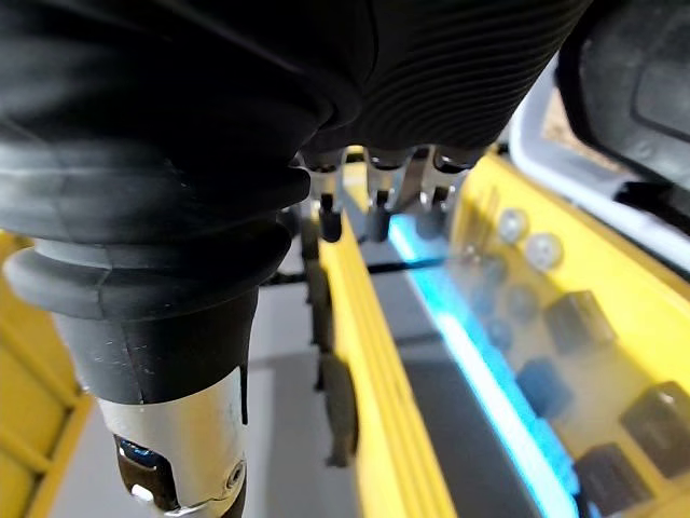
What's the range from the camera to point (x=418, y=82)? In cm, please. 6.1
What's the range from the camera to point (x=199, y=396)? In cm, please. 6.7
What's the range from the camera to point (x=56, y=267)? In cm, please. 4.7
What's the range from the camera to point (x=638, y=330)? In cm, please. 51.8
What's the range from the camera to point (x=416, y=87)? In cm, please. 6.3
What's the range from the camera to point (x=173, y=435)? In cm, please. 6.7
